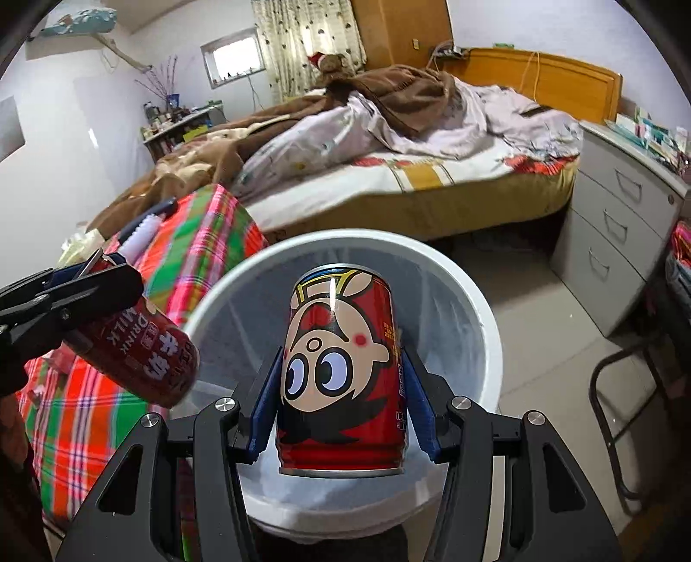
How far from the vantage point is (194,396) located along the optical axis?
168 mm

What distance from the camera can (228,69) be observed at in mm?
1753

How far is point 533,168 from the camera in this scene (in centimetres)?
54.8

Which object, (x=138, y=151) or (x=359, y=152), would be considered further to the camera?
(x=138, y=151)

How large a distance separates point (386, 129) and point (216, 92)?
2.249 m

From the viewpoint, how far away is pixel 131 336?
88mm

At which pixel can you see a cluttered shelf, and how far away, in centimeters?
[182,126], 179.8 centimeters

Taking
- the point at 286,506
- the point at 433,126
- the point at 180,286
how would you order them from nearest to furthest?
1. the point at 286,506
2. the point at 180,286
3. the point at 433,126

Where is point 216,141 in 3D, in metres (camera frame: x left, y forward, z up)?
(0.465, 0.824, 0.551)

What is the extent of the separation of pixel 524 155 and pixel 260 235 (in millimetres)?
759

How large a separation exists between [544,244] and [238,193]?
109.5cm

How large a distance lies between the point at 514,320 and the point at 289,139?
2.648 feet

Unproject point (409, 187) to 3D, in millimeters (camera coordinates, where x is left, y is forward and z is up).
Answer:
(-162, 562, 225)

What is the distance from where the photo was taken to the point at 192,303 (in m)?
0.238

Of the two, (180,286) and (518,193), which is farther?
(518,193)

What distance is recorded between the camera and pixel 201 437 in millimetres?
58

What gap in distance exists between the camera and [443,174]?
0.573 metres

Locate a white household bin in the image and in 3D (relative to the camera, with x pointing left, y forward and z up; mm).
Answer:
[484, 311], at (-96, 155, -17)

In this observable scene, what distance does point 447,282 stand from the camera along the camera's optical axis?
0.624ft
